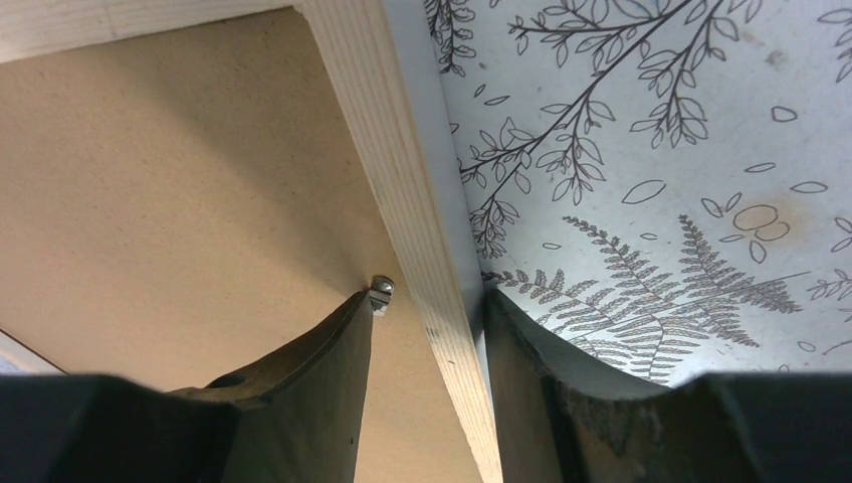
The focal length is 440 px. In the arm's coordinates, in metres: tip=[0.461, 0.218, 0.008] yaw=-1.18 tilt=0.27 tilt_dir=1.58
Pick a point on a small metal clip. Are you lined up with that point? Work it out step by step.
Small metal clip: at (383, 284)
Spot straight below the gripper: (427, 299)
Gap right in the picture ≈ -0.015 m
Gap up in the picture ≈ 0.006 m
Picture right, in the arm's axes = (cos(yaw), sin(yaw)) = (cos(-1.18), sin(-1.18)) = (0.381, -0.925)
Picture up, in the arm's axes = (-sin(yaw), cos(yaw)) = (0.925, 0.381)
Move = gap right × picture right + gap up × picture up = -0.015 × (0.381, -0.925) + 0.006 × (0.925, 0.381) = (0.000, 0.016) m
New position = tip + move = (0.461, 0.218) + (0.000, 0.016) = (0.461, 0.234) m
Distance to move = √(0.000² + 0.016²) = 0.016 m
Lined up (within 0.02 m)? 0.016 < 0.02, so yes
